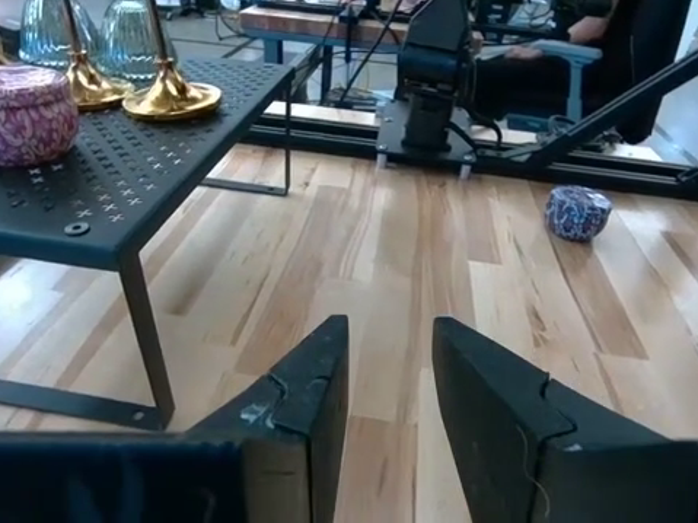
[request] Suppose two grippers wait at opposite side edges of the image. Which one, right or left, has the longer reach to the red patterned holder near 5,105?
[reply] right
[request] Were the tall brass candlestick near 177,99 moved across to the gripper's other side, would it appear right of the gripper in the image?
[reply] yes
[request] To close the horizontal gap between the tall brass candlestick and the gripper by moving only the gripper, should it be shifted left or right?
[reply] left
